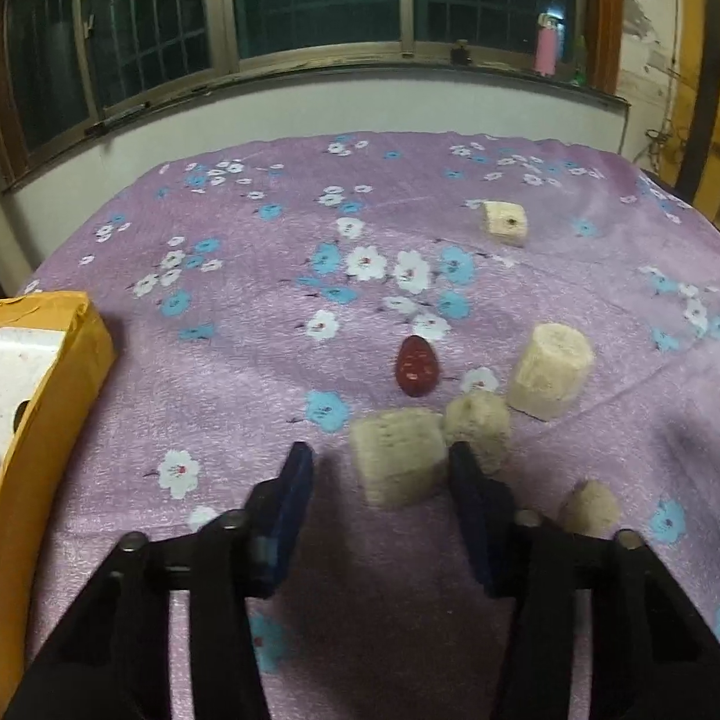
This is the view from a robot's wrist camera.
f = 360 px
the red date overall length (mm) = 28
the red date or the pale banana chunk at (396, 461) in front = pale banana chunk
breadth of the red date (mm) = 19
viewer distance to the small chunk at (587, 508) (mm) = 103
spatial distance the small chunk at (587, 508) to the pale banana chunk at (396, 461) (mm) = 72
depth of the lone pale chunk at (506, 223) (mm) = 213
